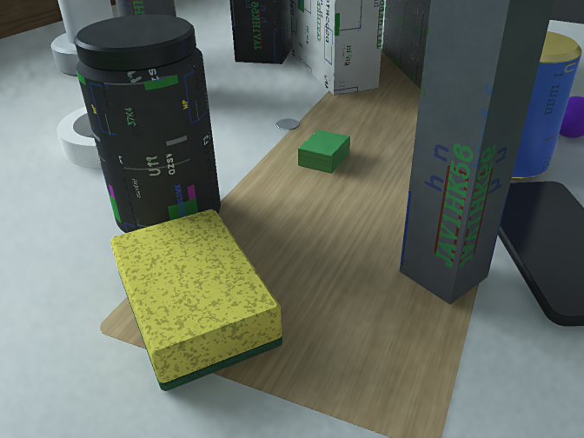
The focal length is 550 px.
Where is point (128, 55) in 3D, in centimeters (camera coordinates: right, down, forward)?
(-9.8, -9.8, 32.9)

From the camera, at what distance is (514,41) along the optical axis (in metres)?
0.259

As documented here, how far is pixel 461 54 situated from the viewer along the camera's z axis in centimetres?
27.2

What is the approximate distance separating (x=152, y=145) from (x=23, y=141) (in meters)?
0.269

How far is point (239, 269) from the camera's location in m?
0.336

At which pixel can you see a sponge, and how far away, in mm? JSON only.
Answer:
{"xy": [195, 297], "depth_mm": 317}

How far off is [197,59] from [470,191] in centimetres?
19.5

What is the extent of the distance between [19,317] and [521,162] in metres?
0.400

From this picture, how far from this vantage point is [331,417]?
28.7 centimetres

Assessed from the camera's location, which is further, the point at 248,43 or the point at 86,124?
the point at 248,43

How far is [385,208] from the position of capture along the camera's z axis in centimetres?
44.3

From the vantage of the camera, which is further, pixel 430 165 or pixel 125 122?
pixel 125 122

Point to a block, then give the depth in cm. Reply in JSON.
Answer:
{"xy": [324, 151], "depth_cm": 48.4}

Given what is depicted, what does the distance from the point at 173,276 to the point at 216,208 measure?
105 mm

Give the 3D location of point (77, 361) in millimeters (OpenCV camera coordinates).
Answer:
(-126, 84, 323)

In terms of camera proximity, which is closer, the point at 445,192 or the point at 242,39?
the point at 445,192

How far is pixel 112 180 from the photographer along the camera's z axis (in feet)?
1.268

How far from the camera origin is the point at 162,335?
0.294 m

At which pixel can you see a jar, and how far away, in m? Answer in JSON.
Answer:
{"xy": [149, 117], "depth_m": 0.350}

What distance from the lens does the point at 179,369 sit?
11.72 inches

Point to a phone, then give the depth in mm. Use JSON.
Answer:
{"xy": [573, 260], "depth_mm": 372}
